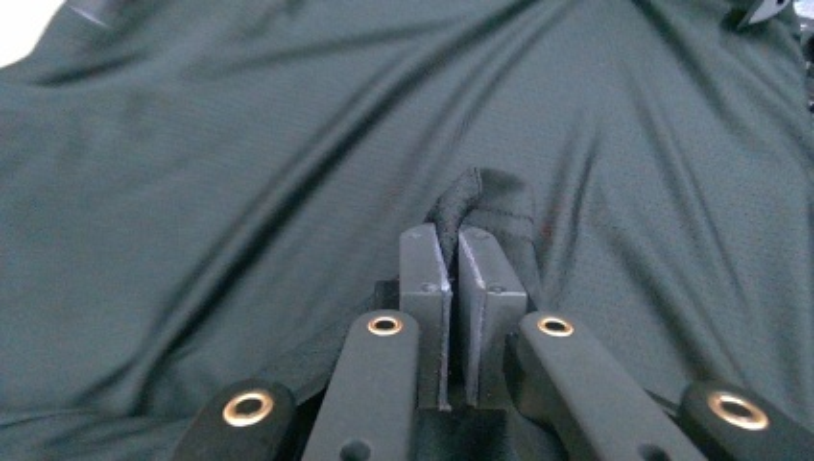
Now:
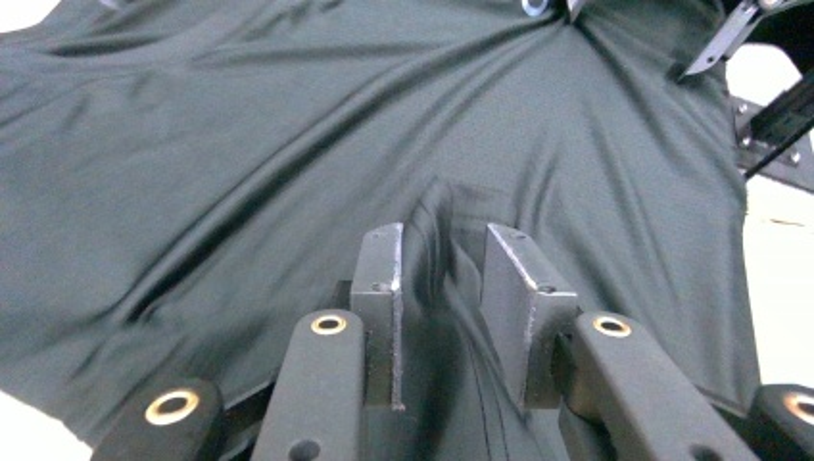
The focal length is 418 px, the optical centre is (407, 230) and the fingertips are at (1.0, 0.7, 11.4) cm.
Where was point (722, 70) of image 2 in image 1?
[791, 9]
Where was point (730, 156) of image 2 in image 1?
[805, 119]
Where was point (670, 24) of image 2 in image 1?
out of view
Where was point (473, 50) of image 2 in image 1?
[493, 22]
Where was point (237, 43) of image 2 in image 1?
[231, 46]
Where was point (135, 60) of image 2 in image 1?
[127, 79]
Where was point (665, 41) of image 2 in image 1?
out of view
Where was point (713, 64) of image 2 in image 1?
[783, 6]
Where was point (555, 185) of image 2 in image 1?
[596, 176]
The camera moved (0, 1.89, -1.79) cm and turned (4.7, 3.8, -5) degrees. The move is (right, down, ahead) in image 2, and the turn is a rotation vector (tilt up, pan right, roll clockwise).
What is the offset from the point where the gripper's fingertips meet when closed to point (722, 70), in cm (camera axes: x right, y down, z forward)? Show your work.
In image 1: (791, 9)
Lens distortion: small, but the parallax is too slight for a reliable depth
Depth by eye: about 23.7 cm
Right of the camera: about 18.1 cm
Down from the camera: about -9.2 cm
Offset = (right, down, depth) - fingertips = (18.1, -9.2, 23.7) - (1.0, 0.7, 11.4) = (17.1, -9.9, 12.3) cm
Is that point where the fingertips would close? no
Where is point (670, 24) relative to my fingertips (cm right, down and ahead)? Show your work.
In image 1: out of view, so can't triangulate
Depth by eye: about 25.4 cm
Right of the camera: about 16.2 cm
Down from the camera: about -12.7 cm
Offset = (right, down, depth) - fingertips = (16.2, -12.7, 25.4) - (1.0, 0.7, 11.4) = (15.2, -13.4, 14.0) cm
Is that point where the fingertips would close? no
